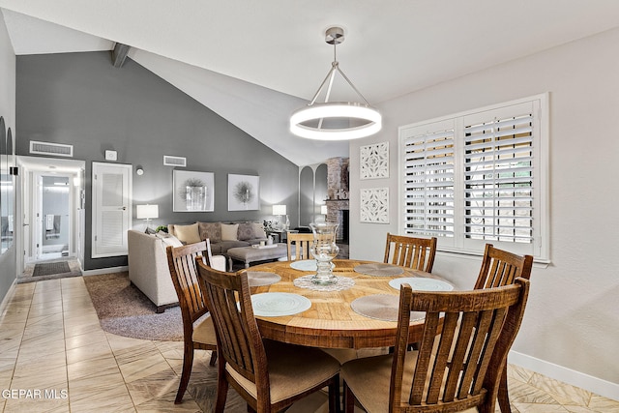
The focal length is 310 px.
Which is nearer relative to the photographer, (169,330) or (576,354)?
(576,354)

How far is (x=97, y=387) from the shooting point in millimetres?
2049

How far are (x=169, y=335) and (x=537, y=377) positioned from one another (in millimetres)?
3038

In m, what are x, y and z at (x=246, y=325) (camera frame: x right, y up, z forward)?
(-0.24, -0.45, 1.16)

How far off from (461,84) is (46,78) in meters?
6.17

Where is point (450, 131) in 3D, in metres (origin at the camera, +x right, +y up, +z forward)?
(1.29, 0.69, 2.83)

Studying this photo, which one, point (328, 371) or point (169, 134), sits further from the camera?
point (169, 134)

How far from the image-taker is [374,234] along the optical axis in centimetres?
353

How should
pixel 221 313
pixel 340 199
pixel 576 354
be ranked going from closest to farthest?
pixel 221 313 < pixel 576 354 < pixel 340 199

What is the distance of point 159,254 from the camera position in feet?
11.1

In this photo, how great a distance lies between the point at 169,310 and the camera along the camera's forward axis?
353 cm

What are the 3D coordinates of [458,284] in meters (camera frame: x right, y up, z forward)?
(1.38, -0.72, 2.83)

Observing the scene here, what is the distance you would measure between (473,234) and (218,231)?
204 inches

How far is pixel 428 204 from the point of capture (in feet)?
9.92

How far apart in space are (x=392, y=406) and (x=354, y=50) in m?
2.29

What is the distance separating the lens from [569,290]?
218 cm

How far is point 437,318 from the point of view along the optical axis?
3.08ft

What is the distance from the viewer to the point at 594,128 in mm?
2086

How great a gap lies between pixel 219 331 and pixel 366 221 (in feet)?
8.12

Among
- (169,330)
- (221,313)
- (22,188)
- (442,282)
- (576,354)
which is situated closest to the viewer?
(221,313)

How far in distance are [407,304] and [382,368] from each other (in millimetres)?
631

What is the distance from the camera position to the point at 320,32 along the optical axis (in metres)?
2.12

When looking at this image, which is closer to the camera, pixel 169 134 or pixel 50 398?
pixel 50 398
